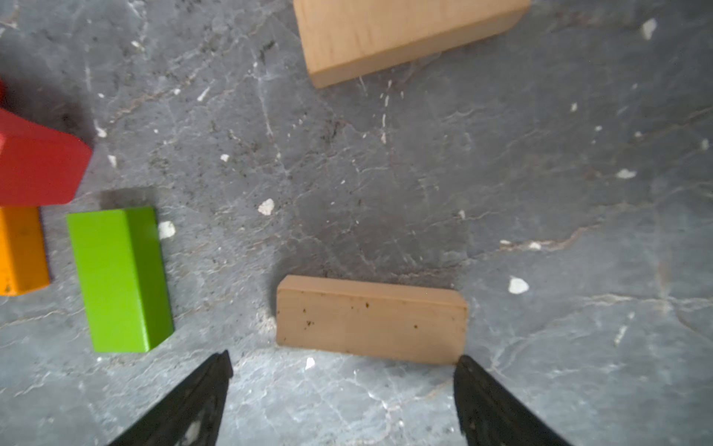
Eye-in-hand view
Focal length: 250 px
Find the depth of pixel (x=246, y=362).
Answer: The estimated depth of pixel (x=246, y=362) from the camera is 12.4 cm.
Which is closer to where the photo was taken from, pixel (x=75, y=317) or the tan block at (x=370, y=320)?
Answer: Between the tan block at (x=370, y=320) and pixel (x=75, y=317), the nearer to the camera turns out to be the tan block at (x=370, y=320).
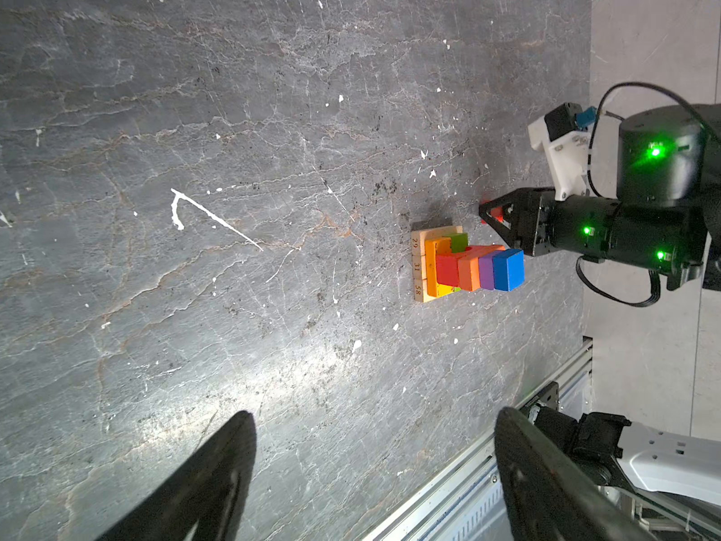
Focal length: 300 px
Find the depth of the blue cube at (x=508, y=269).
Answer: The estimated depth of the blue cube at (x=508, y=269) from the camera is 26.5 cm.
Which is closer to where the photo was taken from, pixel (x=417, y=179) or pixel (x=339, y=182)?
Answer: Between pixel (x=339, y=182) and pixel (x=417, y=179), the nearer to the camera turns out to be pixel (x=339, y=182).
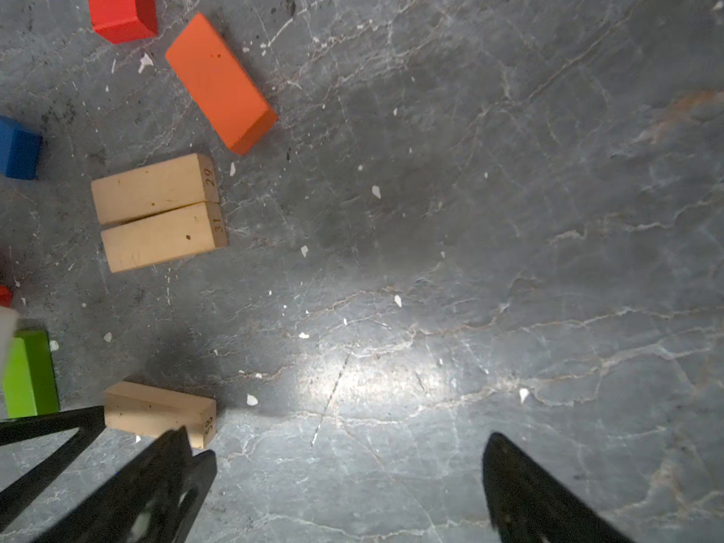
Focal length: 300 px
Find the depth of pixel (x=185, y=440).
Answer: The estimated depth of pixel (x=185, y=440) from the camera is 9.1 cm.
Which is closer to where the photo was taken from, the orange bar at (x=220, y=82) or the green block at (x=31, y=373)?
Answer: Between the green block at (x=31, y=373) and the orange bar at (x=220, y=82), the nearer to the camera turns out to be the orange bar.
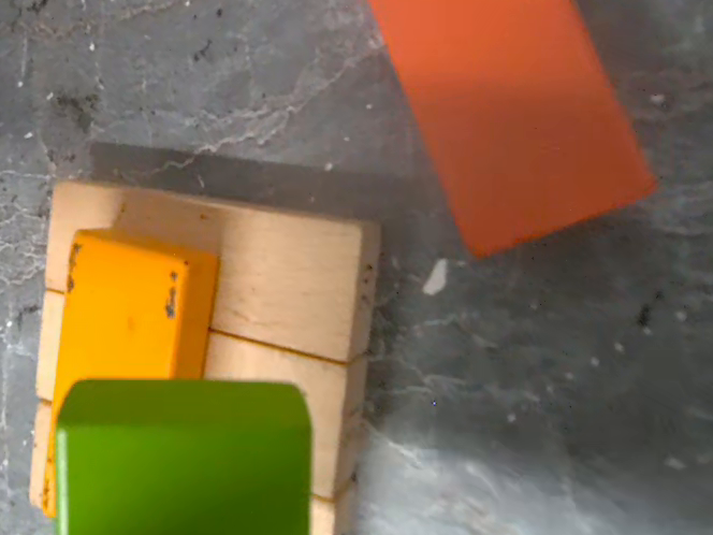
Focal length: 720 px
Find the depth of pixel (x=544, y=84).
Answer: The estimated depth of pixel (x=544, y=84) from the camera is 12.7 cm.
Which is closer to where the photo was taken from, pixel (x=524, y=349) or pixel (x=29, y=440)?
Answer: Between pixel (x=29, y=440) and pixel (x=524, y=349), the nearer to the camera turns out to be pixel (x=524, y=349).
